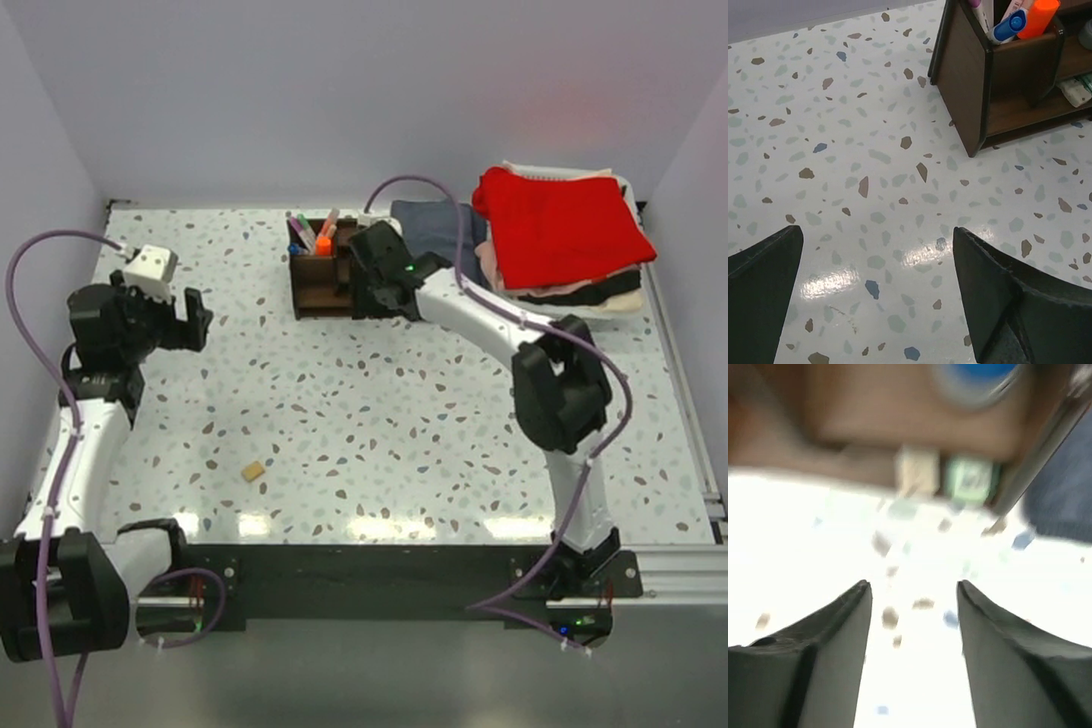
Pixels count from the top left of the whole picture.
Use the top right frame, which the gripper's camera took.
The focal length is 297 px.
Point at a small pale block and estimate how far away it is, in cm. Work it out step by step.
Position in the image: (1075, 92)
Edges: (1067, 99), (1082, 84)
Span in pixels = √((1082 - 1067)² + (99 - 84)²) = 21 px
Actual span ≈ 2.4 cm
Distance = focal length · actual span / span in pixels = 297 · 2.4 / 21 = 33.9 cm
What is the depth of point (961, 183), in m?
0.361
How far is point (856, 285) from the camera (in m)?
0.317
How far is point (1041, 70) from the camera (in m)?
0.309
